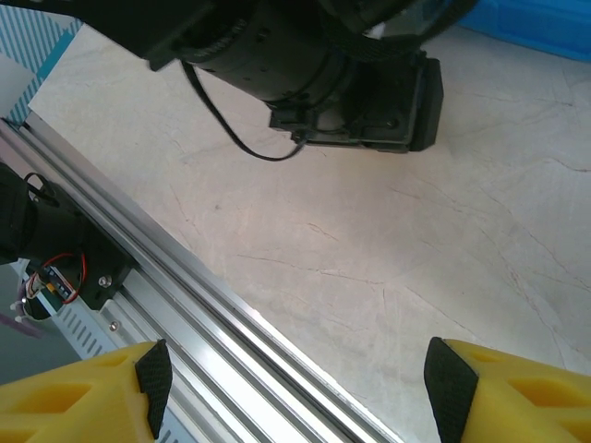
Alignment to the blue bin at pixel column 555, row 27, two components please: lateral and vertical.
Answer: Right: 18.3 cm; up: 8.4 cm.
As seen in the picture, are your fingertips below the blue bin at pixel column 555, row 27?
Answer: Yes.
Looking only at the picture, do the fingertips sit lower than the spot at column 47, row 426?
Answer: No.
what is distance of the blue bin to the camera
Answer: About 25.2 cm.
